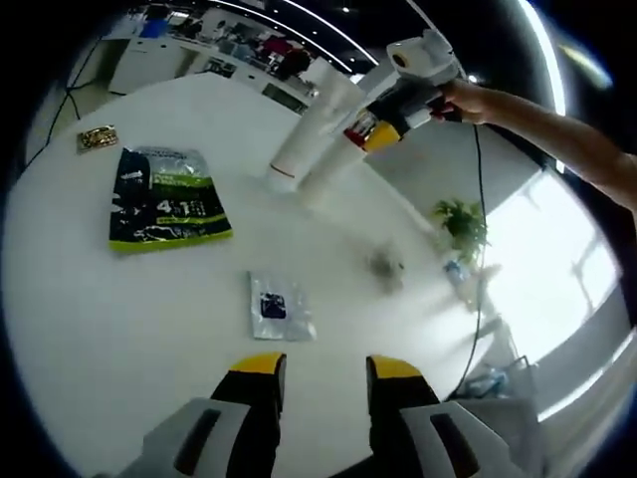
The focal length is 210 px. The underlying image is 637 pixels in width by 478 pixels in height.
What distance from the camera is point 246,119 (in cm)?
38.7

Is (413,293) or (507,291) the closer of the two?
(413,293)

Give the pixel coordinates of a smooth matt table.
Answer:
(119, 329)

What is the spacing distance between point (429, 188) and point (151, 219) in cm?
295.0

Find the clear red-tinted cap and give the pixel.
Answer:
(304, 139)

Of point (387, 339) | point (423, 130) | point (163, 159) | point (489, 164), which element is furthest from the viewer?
point (423, 130)

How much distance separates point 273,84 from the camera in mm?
1575

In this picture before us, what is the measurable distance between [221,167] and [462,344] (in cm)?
69.6

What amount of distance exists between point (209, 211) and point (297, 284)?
11.6 cm

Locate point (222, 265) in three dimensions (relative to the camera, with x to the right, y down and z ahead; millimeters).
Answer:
(-89, 5, 162)

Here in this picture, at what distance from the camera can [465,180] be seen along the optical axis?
2132 millimetres

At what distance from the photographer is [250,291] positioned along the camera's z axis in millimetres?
168

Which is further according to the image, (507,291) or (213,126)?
(507,291)

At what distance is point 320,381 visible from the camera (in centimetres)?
15.8

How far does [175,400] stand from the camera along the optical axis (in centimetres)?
7.9

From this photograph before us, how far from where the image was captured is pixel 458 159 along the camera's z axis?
2213 mm

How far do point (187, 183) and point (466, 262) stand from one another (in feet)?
3.843

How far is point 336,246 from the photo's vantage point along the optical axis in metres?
0.310

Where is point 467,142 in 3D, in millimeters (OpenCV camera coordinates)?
(1935, -1620, 2121)
